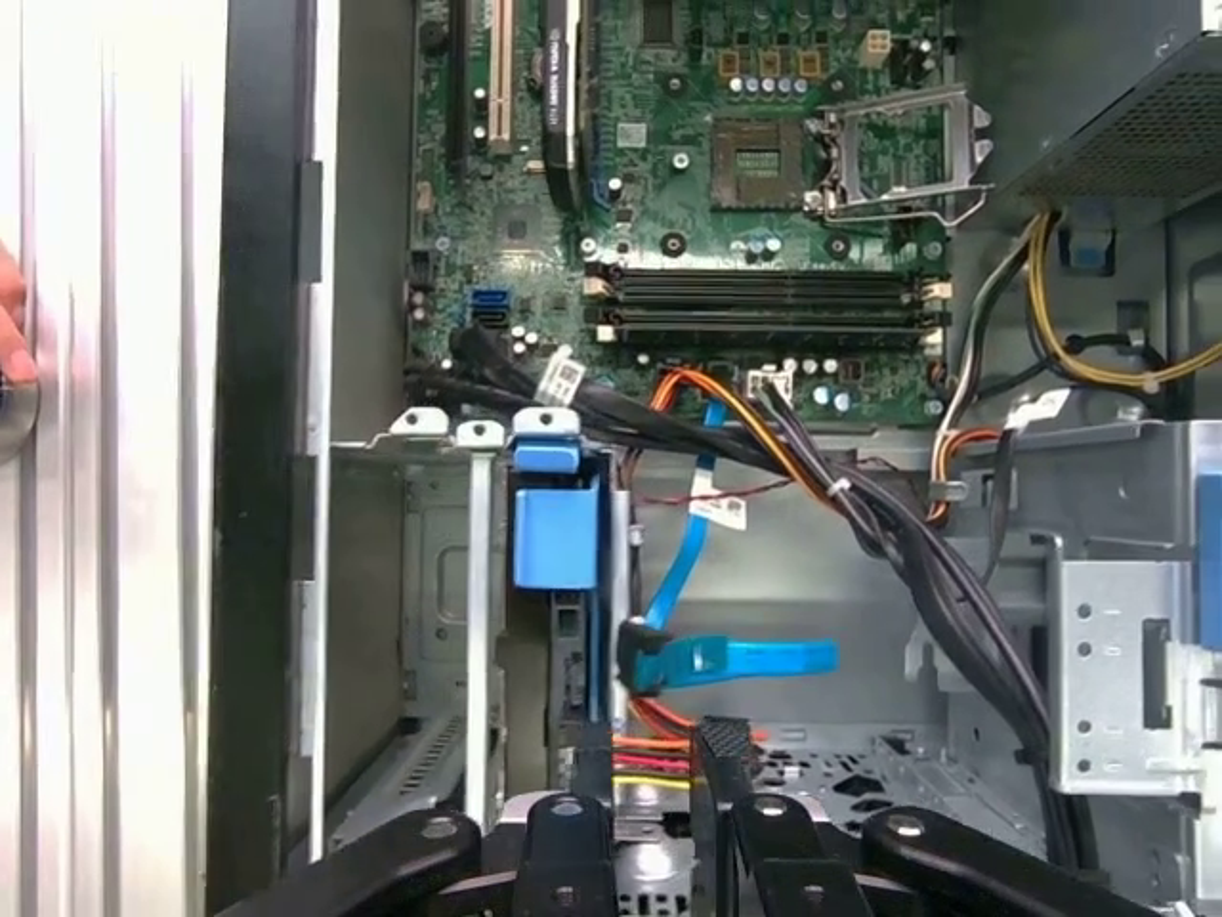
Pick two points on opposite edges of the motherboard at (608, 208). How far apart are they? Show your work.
Real span ≈ 23.3 cm
Opposite edges: (412, 205), (929, 213)
Span in the image = √((929 - 412)² + (213 - 205)²) = 517 px
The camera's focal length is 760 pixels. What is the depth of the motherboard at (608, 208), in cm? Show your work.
Depth = focal length × real span / span in the image = 760 × 23.3 / 517 = 34.3 cm
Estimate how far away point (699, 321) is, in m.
0.33
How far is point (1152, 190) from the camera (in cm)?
31.1
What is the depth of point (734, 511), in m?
0.30
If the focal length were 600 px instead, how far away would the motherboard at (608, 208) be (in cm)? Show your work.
Depth = focal length × real span / span in the image = 600 × 23.3 / 517 = 27.0 cm
